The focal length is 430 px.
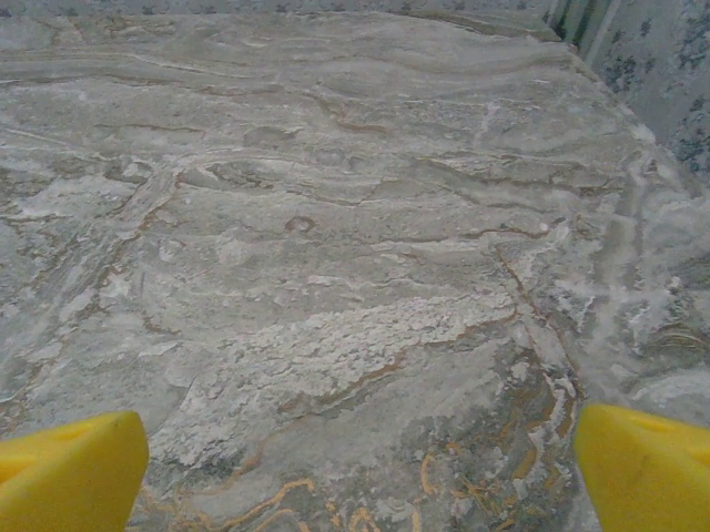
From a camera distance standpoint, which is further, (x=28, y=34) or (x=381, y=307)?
(x=28, y=34)

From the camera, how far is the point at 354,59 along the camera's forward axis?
0.33m

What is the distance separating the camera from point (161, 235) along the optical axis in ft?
0.69

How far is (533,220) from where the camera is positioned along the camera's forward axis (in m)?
0.23

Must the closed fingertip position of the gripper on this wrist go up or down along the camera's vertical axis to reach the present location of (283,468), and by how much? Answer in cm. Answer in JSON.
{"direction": "down", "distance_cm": 3.3}

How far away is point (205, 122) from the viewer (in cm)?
27.1

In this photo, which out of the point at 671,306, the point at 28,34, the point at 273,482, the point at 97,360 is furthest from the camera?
the point at 28,34

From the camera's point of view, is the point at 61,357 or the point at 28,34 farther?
the point at 28,34

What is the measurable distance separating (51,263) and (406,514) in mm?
185

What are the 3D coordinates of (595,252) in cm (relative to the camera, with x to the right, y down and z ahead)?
(11.7, -0.7, 21.2)

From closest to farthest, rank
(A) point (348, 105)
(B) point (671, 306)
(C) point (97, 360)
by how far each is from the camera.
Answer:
(C) point (97, 360) → (B) point (671, 306) → (A) point (348, 105)

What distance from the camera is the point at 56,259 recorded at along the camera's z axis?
0.649 ft

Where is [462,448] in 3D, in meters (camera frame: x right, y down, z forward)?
(0.037, 0.064, 0.151)

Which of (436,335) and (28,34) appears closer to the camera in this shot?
(436,335)

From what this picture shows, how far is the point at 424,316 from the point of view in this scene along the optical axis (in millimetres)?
186

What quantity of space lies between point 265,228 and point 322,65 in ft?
0.56

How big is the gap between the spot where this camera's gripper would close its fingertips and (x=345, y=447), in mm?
63

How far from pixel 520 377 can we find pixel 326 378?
0.249 ft

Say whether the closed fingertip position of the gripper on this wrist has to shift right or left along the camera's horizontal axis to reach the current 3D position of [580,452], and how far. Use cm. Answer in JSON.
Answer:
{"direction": "right", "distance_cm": 4.8}

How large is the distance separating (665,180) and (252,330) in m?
0.25

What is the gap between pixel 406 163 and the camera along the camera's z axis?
252 mm

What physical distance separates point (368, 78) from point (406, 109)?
0.05 m

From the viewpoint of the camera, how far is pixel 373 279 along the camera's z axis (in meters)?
0.20

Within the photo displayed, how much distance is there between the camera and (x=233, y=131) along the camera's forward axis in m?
0.27

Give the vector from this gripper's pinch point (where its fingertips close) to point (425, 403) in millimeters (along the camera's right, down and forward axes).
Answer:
(24, 16, 67)

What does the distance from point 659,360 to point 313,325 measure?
5.61 inches

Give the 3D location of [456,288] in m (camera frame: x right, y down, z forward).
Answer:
(0.045, 0.010, 0.195)
